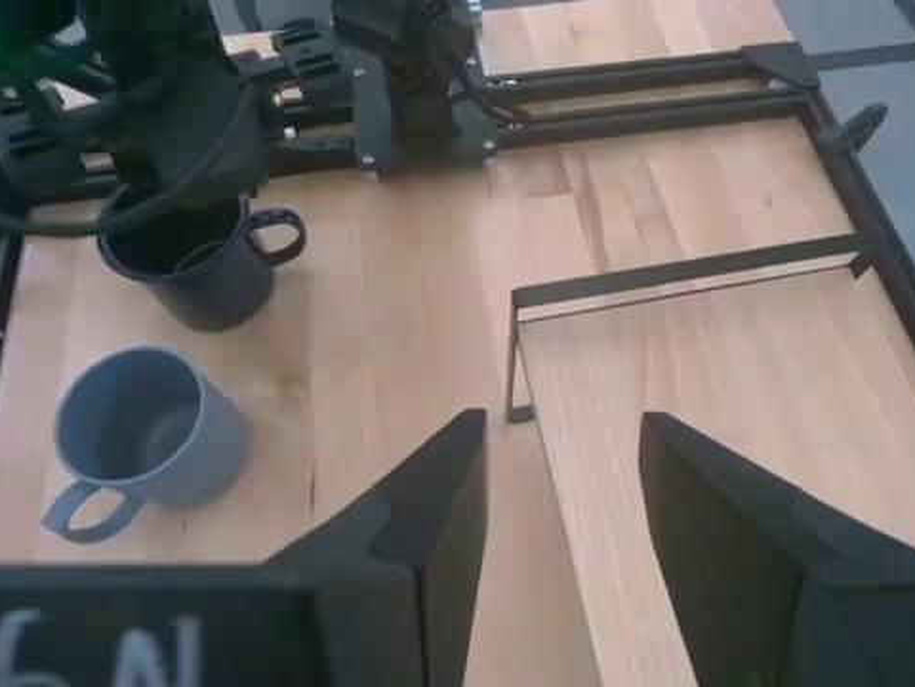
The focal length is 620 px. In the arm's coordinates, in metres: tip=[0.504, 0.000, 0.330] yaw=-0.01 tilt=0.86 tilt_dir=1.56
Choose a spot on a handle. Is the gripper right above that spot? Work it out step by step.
Handle: at (58, 521)
Where the gripper would land: (528, 623)
Offset right in the picture ~ -0.279 m
Offset up in the picture ~ 0.047 m
Picture right, in the arm's axes = (cos(yaw), sin(yaw)) = (cos(-0.01), sin(-0.01)) = (1.000, -0.010)
Picture up, in the arm's axes = (-sin(yaw), cos(yaw)) = (0.010, 1.000)
Move = offset right * picture right + offset up * picture up = -0.279 * (1.000, -0.010) + 0.047 * (0.010, 1.000) = (-0.279, 0.050) m
Goal = tip + move = (0.504, 0.000) + (-0.279, 0.050) = (0.225, 0.050) m
Distance to move = sqrt((-0.279)**2 + 0.050**2) = 0.283 m
Lined up (within 0.02 m)? 0.283 >= 0.02, so no
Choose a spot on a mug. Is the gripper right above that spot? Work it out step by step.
Mug: at (222, 294)
Where the gripper would land: (528, 623)
Offset right in the picture ~ -0.223 m
Offset up in the picture ~ 0.214 m
Picture right, in the arm's axes = (cos(yaw), sin(yaw)) = (cos(-0.01), sin(-0.01)) = (1.000, -0.010)
Picture up, in the arm's axes = (-sin(yaw), cos(yaw)) = (0.010, 1.000)
Move = offset right * picture right + offset up * picture up = -0.223 * (1.000, -0.010) + 0.214 * (0.010, 1.000) = (-0.221, 0.216) m
Goal = tip + move = (0.504, 0.000) + (-0.221, 0.216) = (0.283, 0.216) m
Distance to move = sqrt((-0.221)**2 + 0.216**2) = 0.309 m
Lined up (within 0.02 m)? 0.309 >= 0.02, so no
